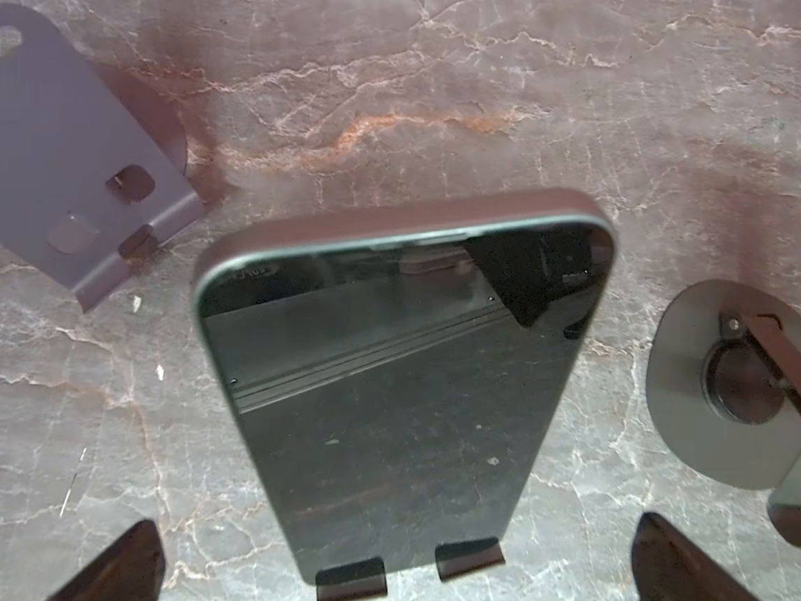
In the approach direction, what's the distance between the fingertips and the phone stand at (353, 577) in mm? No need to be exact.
Around 43 millimetres forward.
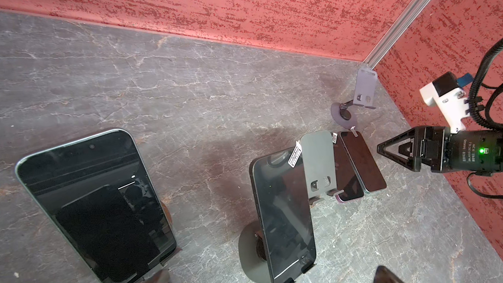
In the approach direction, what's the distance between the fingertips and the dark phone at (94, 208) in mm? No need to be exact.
Around 77 millimetres forward.
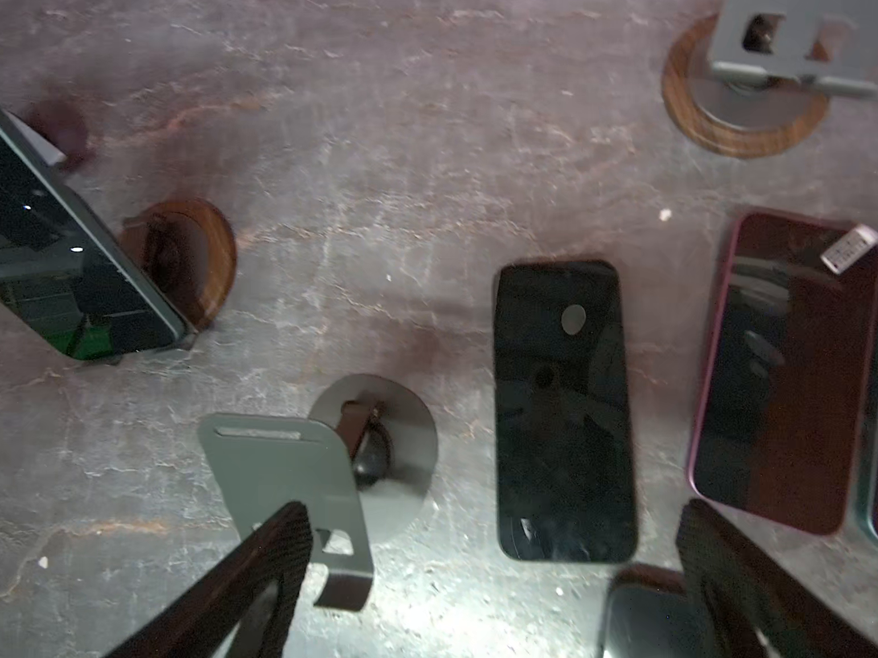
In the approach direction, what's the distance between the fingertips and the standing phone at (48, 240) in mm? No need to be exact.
Around 114 millimetres forward.
